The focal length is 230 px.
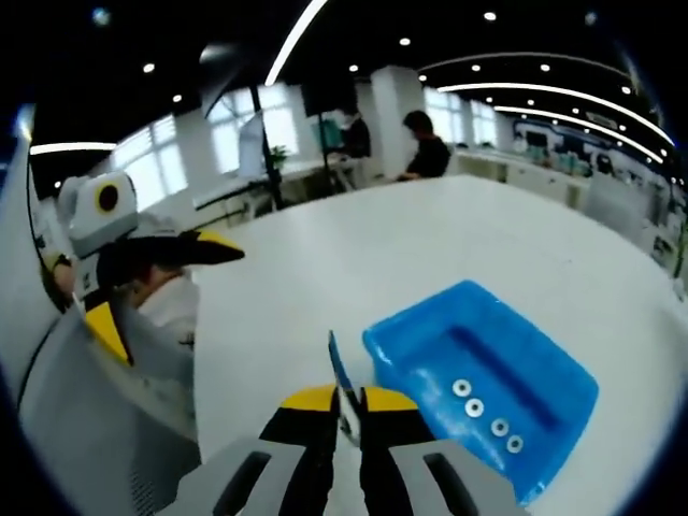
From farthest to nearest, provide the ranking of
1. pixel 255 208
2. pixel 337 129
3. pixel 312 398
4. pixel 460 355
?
pixel 255 208
pixel 337 129
pixel 460 355
pixel 312 398

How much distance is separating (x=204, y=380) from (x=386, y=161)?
4186 millimetres

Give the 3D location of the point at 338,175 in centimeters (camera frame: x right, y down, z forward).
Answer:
(-9.6, -103.4, 222.8)

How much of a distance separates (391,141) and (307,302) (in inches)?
152.19

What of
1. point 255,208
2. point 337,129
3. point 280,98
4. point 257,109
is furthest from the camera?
point 280,98

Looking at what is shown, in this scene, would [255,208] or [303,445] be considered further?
[255,208]

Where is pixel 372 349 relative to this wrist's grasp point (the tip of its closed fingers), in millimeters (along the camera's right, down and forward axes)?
(13, -10, 25)

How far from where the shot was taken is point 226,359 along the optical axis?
21.6 cm

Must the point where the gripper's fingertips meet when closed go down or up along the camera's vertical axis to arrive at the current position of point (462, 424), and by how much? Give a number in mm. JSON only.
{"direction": "down", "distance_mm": 53}

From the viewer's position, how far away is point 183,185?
9.735ft

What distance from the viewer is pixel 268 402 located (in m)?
0.172

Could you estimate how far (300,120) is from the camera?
3326mm

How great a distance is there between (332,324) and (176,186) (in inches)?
168.17

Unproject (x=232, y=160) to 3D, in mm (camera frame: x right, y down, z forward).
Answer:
(-1941, -1934, 3169)

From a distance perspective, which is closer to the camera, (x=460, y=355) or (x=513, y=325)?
(x=513, y=325)

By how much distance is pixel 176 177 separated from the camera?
285.5 centimetres

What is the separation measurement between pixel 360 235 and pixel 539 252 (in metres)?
0.361

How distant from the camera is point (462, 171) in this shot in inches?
111.45

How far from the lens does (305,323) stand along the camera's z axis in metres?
0.256

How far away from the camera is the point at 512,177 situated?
72.96 inches

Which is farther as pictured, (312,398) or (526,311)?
(526,311)

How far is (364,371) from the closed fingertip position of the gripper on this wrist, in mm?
74

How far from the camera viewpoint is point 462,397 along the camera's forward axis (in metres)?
0.150

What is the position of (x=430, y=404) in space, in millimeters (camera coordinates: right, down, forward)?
(66, 104, 152)

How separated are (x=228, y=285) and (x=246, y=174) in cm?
63.2

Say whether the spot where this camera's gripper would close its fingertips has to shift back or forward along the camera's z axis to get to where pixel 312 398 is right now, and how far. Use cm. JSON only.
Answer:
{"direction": "back", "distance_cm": 4.1}

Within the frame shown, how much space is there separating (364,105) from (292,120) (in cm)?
140.9
